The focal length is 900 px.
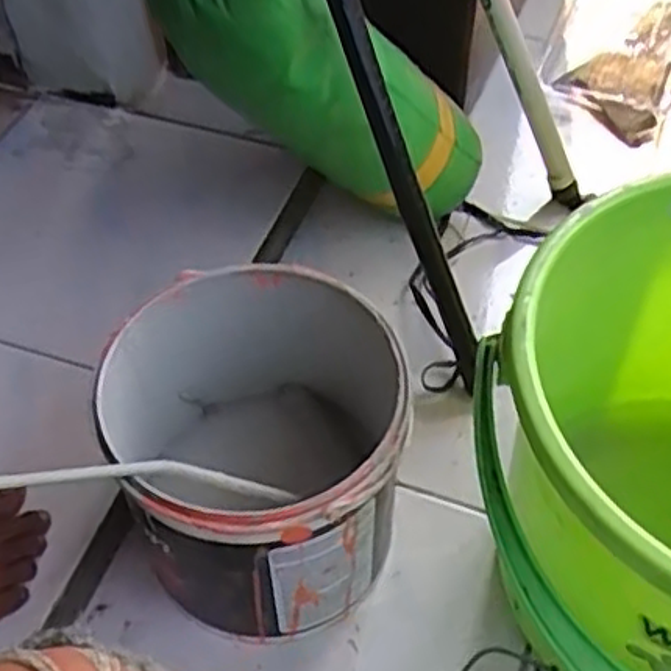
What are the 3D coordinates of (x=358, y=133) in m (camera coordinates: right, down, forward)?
(0.018, -0.162, 0.723)

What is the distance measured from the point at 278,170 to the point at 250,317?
0.322 meters

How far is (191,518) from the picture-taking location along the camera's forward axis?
0.466 meters

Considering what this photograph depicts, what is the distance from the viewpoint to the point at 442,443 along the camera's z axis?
69.9 centimetres

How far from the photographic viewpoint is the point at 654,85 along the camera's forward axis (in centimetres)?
101.2

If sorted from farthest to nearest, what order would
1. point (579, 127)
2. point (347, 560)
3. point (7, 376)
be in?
1. point (579, 127)
2. point (7, 376)
3. point (347, 560)

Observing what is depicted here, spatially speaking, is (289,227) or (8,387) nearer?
(8,387)

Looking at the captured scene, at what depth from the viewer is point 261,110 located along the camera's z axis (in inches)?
28.13

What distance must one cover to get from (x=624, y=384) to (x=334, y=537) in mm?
264

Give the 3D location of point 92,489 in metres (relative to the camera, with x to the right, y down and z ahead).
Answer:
(-0.171, 0.108, 0.632)

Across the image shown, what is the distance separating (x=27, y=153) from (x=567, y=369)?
0.613m

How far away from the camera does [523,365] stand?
44.1 cm

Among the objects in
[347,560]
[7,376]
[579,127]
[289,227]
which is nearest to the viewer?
[347,560]

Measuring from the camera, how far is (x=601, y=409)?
2.162ft

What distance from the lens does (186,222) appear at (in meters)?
0.907

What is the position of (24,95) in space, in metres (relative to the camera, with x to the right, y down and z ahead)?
(-0.340, -0.261, 0.988)

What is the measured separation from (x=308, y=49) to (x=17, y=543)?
40.5 centimetres

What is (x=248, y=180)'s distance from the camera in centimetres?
88.4

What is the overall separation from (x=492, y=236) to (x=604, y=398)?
25.2 cm

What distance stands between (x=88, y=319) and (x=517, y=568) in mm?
630

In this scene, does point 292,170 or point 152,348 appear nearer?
point 152,348

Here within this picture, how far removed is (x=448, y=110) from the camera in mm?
811

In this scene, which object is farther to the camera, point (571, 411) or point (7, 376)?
point (7, 376)
